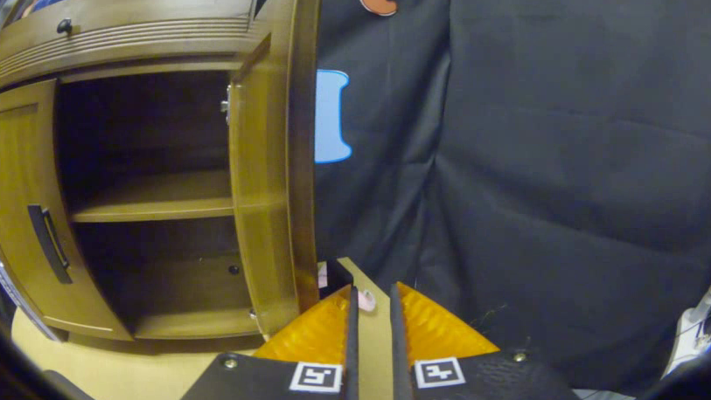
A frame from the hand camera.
distance from the spot at pixel (428, 208) to the spot at pixel (421, 272) in centimetres? No need to be exact. Answer in JSON.
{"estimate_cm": 36}
distance from the bare bottom board near (182, 322) to the spot at pixel (552, 226) in centimetres? No need to be exact. Answer in JSON.
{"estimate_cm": 92}
distance from the spot at pixel (584, 189) to the spot at pixel (456, 128) in centimetres? No need to be exact. Answer in JSON.
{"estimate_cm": 50}
distance from the spot at pixel (502, 182) to the spot at pixel (585, 214) in centimetres? No need to be exact. Answer in JSON.
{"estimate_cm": 29}
